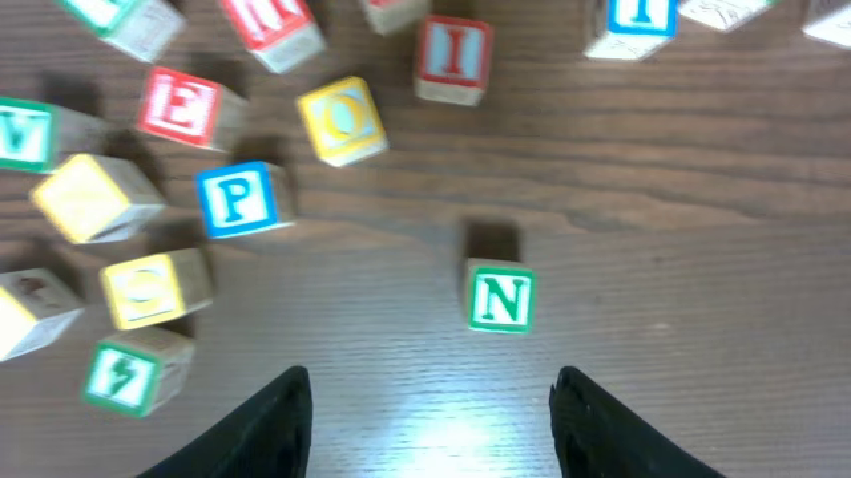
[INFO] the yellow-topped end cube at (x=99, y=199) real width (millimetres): 43
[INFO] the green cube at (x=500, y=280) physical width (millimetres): 31
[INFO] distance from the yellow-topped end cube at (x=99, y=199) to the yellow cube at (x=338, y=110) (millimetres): 114
